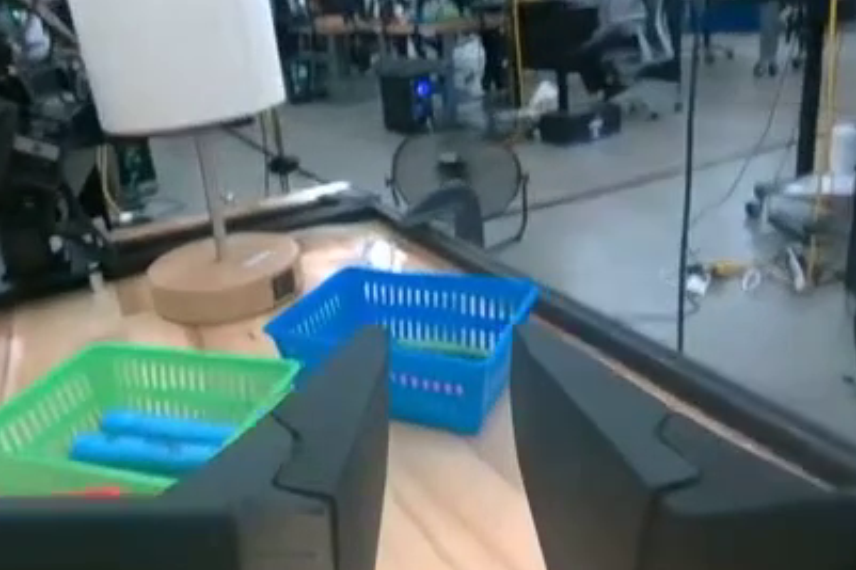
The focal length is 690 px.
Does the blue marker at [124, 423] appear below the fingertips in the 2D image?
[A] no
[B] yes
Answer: [B] yes
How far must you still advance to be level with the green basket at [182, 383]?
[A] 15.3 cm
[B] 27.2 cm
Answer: [B] 27.2 cm
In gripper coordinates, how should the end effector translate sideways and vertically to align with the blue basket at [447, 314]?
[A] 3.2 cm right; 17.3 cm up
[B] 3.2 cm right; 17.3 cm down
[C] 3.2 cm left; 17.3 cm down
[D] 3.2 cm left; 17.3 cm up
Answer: [B] 3.2 cm right; 17.3 cm down
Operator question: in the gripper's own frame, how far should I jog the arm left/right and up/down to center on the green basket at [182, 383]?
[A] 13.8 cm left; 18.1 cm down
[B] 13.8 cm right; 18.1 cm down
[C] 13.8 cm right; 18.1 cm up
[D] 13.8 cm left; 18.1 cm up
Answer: [A] 13.8 cm left; 18.1 cm down
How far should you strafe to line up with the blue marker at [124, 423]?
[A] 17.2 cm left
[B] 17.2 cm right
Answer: [A] 17.2 cm left
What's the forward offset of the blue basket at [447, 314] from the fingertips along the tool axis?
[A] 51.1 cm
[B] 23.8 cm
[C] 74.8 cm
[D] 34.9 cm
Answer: [D] 34.9 cm
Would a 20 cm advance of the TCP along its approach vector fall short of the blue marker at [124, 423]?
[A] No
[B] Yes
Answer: [B] Yes
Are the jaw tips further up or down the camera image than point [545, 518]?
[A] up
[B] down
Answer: [A] up
